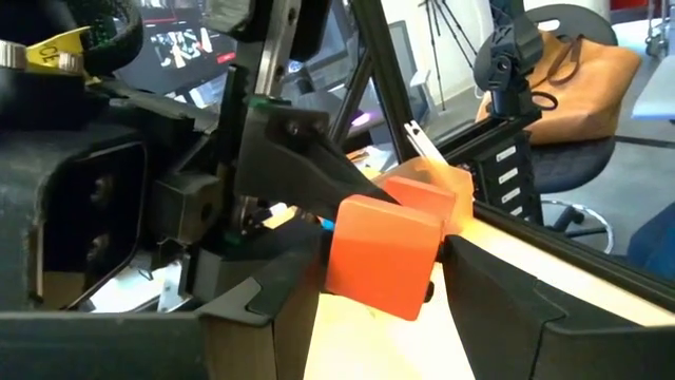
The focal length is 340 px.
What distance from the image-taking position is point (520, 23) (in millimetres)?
576

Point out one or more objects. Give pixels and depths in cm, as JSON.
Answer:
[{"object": "orange-red block", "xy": [382, 257], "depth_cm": 9.9}]

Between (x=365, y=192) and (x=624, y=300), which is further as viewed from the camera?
(x=624, y=300)

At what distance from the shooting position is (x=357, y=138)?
0.79 meters

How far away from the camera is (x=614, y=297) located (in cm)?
28.9

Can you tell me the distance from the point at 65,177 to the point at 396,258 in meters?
0.09

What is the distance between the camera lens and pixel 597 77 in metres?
0.90

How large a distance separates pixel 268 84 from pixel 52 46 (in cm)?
6.2

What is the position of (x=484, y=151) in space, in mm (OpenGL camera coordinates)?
(254, 74, -599)

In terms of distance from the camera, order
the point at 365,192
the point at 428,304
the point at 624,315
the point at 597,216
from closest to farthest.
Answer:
the point at 365,192
the point at 624,315
the point at 428,304
the point at 597,216

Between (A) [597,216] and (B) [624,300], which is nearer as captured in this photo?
(B) [624,300]

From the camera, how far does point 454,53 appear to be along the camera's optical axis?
3.17 metres

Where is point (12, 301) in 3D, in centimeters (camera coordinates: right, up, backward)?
(-7.8, -2.6, -8.1)

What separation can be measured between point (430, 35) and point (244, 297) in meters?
3.44

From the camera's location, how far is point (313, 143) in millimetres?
140

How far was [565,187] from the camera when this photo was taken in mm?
899

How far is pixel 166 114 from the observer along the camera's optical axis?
4.66 inches

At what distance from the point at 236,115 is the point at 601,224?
5.224 ft
